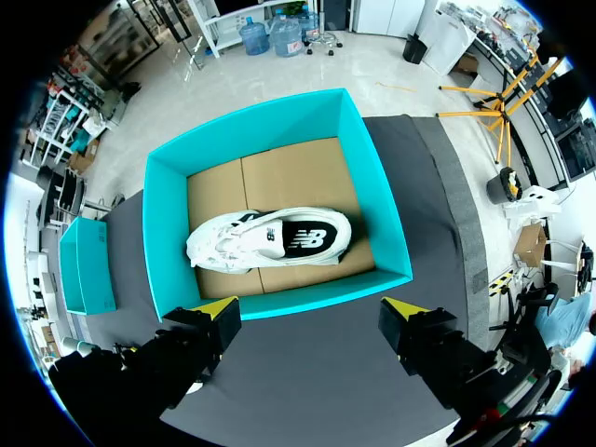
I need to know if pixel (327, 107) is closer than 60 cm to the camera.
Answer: yes
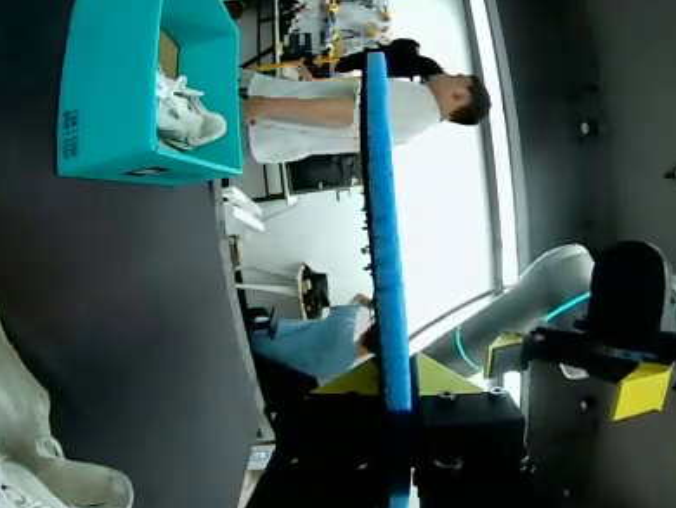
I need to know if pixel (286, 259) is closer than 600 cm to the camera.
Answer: yes
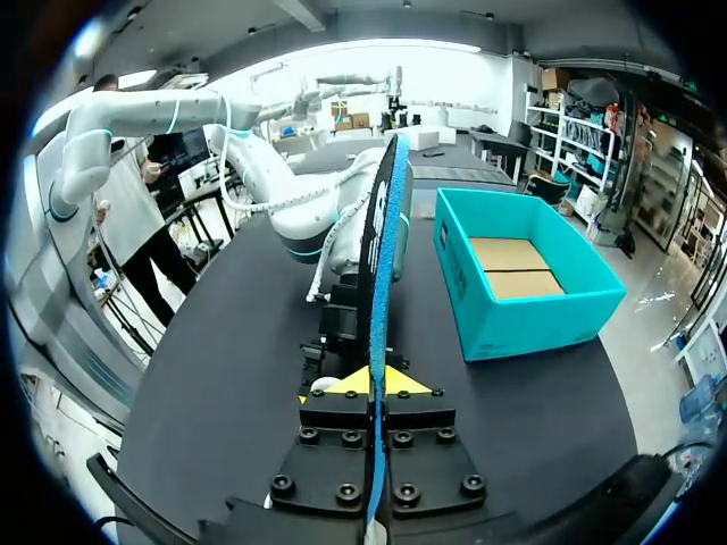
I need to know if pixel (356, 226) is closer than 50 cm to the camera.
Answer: yes
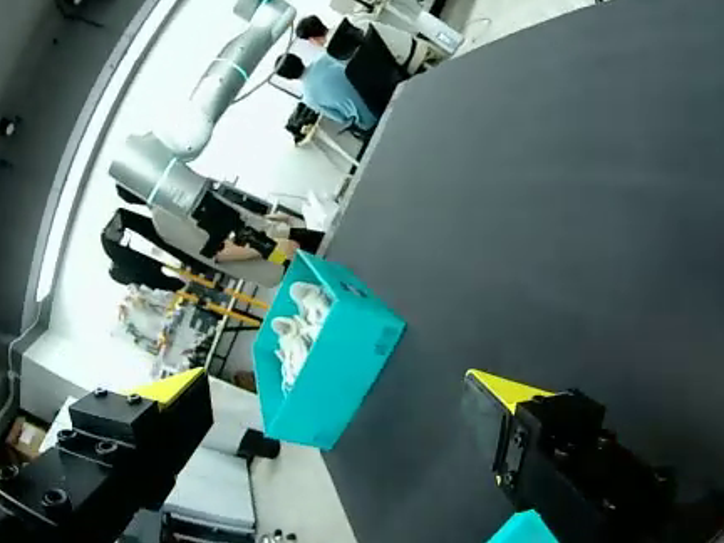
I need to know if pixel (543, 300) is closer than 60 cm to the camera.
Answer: yes
